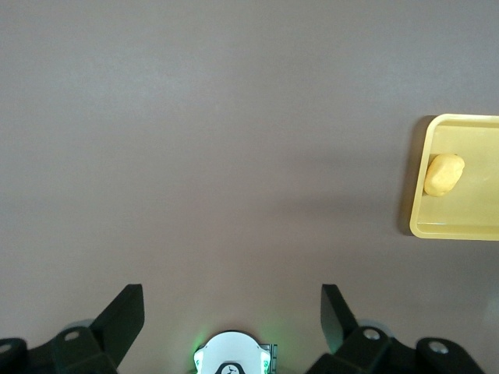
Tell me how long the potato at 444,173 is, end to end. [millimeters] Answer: about 90 mm
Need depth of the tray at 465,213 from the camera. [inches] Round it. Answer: about 26 in
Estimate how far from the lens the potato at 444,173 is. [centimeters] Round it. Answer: about 60 cm
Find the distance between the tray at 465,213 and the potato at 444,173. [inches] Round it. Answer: about 5 in
